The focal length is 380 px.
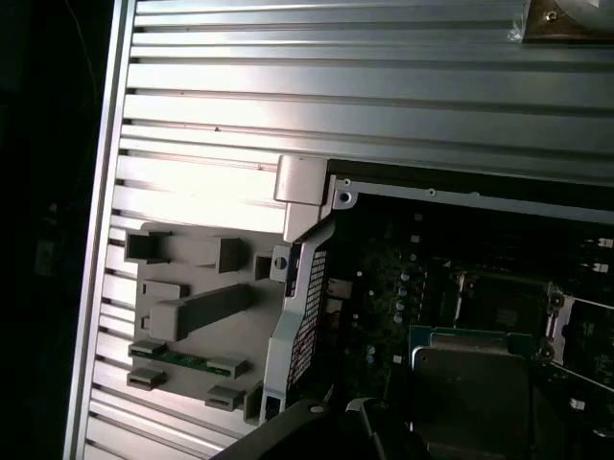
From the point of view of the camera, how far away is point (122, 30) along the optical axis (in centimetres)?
37.7

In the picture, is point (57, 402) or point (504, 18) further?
point (57, 402)

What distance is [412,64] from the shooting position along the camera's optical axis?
0.300m

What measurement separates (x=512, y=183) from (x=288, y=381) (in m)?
0.149

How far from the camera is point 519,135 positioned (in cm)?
27.0

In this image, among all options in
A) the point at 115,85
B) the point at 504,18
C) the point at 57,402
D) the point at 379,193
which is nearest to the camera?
the point at 379,193

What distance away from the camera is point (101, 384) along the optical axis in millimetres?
404

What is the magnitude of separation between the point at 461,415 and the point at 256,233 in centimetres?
26.0

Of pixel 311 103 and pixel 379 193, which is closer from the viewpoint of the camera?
pixel 379 193

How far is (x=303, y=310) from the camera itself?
0.680 feet

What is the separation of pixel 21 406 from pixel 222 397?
1603mm

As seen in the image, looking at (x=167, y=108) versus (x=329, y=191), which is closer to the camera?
(x=329, y=191)

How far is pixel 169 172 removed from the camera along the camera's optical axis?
0.383 m

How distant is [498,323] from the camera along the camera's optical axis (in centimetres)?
24.3

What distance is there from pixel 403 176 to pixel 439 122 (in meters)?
0.136

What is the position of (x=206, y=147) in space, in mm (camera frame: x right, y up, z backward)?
(-95, 87, -368)

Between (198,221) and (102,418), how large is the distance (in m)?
0.242

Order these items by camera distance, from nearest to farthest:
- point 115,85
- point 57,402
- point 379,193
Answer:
point 379,193 → point 115,85 → point 57,402

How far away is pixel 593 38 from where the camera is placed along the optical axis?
0.247 m

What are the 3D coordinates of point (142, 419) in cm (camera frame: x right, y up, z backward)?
(-17.0, -19.0, -39.3)

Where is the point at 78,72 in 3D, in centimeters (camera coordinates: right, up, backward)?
(-79.4, 57.8, -131.5)

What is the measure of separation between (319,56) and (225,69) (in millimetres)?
95

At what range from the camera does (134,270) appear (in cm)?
39.1
